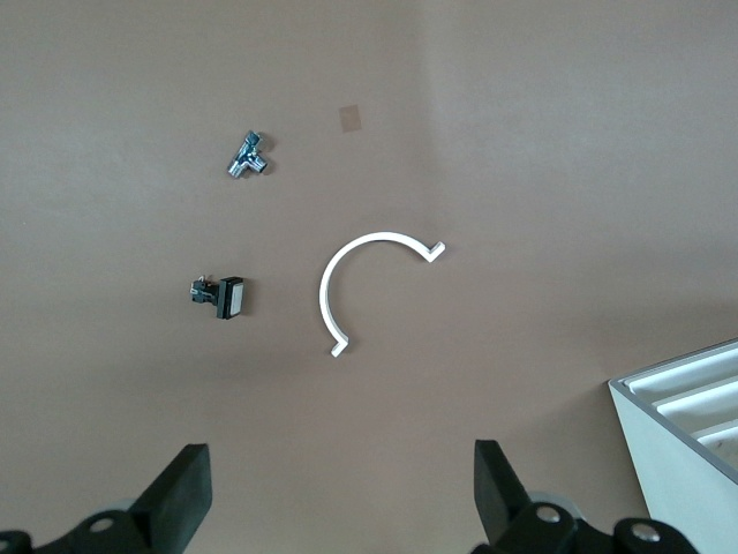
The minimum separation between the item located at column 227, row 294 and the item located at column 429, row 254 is 3.9 inches.
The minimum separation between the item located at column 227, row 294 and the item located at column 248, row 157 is 4.9 inches.
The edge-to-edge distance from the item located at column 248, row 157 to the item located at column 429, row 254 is 5.3 inches.
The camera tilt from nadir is 10 deg.
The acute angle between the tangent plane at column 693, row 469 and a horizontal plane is 89 deg.
